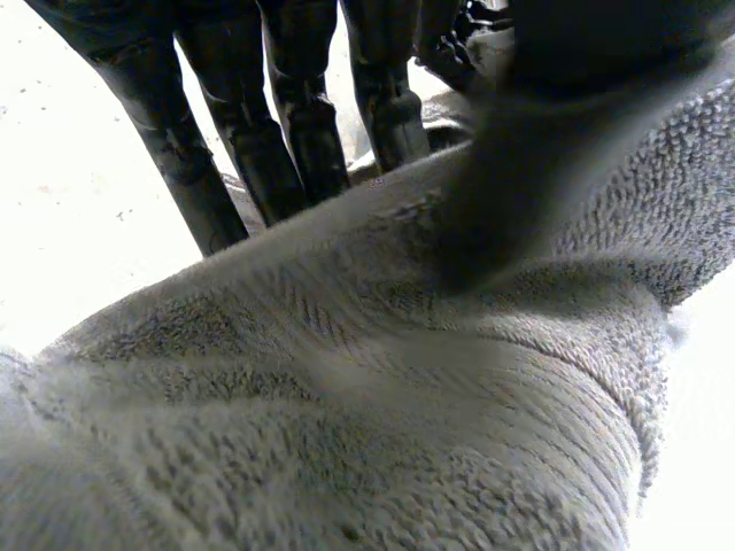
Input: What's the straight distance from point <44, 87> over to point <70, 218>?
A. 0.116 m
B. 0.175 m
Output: B
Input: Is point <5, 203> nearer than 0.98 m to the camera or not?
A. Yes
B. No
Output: A
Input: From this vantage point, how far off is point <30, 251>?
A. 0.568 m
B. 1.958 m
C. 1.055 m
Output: A
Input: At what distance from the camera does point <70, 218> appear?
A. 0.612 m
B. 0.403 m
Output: A
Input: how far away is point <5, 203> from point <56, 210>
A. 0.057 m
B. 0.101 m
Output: A
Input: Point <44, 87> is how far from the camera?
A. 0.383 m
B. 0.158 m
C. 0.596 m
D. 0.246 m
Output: C
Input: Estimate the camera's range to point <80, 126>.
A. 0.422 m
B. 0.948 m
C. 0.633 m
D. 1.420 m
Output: C
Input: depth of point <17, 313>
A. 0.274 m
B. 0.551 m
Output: B
